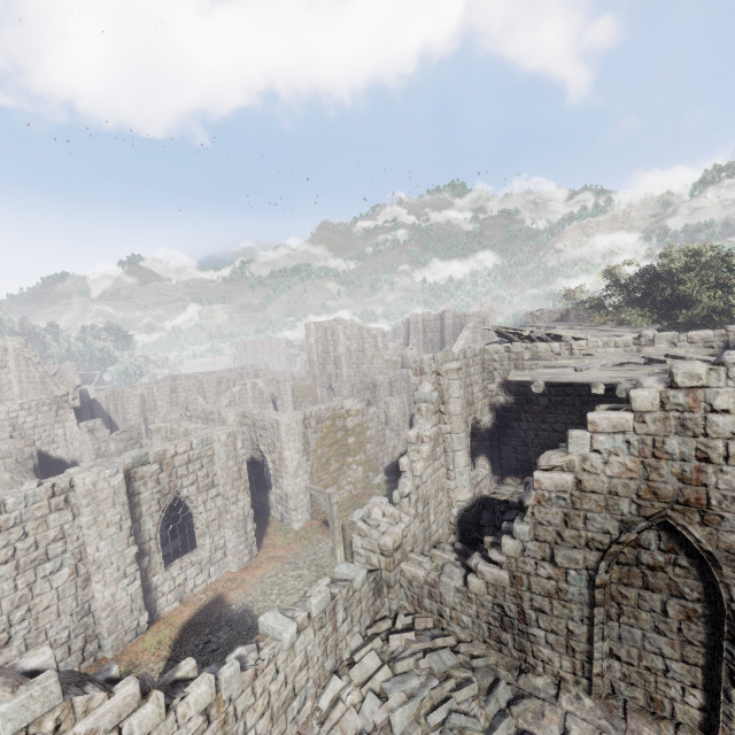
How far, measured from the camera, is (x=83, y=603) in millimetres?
12195

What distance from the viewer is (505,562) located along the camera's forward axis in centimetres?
854

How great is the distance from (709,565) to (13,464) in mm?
25778

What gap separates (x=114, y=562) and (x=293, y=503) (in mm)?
8335

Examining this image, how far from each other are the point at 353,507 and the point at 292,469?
4539mm

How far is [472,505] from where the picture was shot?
13820 millimetres

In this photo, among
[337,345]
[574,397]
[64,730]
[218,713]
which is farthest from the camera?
[337,345]

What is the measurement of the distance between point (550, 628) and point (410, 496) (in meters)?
4.95

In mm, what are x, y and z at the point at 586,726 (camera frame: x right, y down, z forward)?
(4300, 7053, 7223)

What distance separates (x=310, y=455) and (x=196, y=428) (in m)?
6.24

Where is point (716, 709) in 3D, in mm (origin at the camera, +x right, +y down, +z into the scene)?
(6313, 6188, 6656)

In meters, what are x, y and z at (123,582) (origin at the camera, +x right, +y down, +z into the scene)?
(-8.54, 7.53, 12.86)

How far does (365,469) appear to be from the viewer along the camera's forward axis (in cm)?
2381

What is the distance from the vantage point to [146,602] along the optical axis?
13.8m

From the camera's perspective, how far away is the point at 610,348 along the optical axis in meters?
15.2

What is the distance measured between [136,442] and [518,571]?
22568 mm

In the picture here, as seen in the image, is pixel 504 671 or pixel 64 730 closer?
pixel 64 730

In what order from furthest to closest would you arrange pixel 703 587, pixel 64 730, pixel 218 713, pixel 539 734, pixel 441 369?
pixel 441 369, pixel 539 734, pixel 703 587, pixel 218 713, pixel 64 730

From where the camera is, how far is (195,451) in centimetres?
1547

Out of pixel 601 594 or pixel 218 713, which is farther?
pixel 601 594

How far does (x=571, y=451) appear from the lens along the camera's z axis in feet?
24.5

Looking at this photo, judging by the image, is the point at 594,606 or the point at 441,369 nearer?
the point at 594,606

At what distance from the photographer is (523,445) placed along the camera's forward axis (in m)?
17.8
